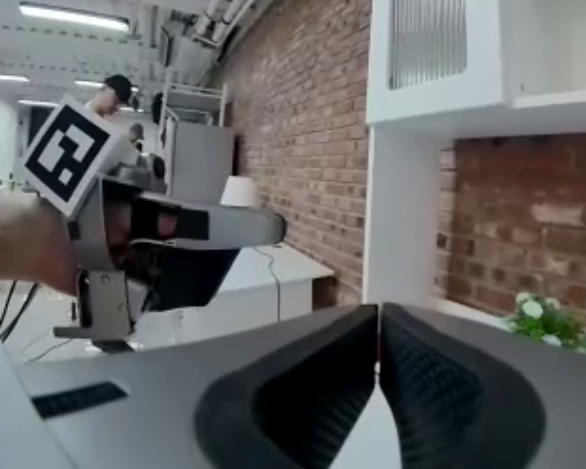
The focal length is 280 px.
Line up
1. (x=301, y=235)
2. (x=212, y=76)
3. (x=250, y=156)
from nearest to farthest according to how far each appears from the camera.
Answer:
1. (x=301, y=235)
2. (x=250, y=156)
3. (x=212, y=76)

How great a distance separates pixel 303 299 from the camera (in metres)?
1.185

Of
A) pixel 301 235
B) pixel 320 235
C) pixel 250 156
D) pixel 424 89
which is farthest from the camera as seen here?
pixel 250 156

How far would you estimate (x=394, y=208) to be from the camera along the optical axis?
593 mm

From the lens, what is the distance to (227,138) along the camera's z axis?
2.406 m

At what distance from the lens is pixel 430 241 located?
673 mm

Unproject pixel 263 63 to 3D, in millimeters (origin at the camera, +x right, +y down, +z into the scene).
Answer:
(-284, -1277, 1975)

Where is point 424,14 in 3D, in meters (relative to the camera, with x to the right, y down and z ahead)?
(0.213, -0.384, 0.365)

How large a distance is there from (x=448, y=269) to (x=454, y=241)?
3.40 inches

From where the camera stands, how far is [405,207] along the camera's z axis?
608 mm

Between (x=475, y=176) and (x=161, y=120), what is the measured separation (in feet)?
8.976

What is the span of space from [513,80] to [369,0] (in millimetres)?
958

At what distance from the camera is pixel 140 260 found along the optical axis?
8.05 inches

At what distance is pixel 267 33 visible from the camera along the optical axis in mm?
1914

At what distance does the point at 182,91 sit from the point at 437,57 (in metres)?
2.931

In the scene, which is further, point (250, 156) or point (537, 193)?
point (250, 156)

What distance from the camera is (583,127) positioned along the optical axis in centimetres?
31.1

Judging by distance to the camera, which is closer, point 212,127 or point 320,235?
point 320,235

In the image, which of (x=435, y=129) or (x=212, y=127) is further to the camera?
(x=212, y=127)

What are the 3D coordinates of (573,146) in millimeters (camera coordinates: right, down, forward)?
(565, -153, 381)

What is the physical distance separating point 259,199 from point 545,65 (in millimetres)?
1862

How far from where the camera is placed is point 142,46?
3627mm

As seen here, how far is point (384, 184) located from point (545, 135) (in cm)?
38.5
